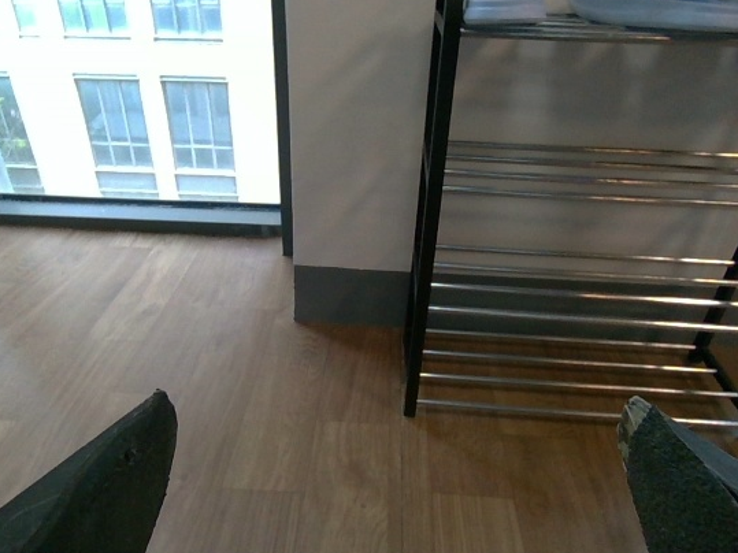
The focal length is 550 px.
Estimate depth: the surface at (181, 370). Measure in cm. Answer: Around 90.5 cm
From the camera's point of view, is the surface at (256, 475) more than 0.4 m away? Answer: Yes
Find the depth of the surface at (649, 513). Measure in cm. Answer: Around 8.9 cm
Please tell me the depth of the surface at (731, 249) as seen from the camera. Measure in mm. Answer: Around 882 mm
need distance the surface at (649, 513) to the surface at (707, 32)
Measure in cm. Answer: Around 63.8 cm
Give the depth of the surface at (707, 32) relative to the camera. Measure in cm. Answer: Around 57.5 cm
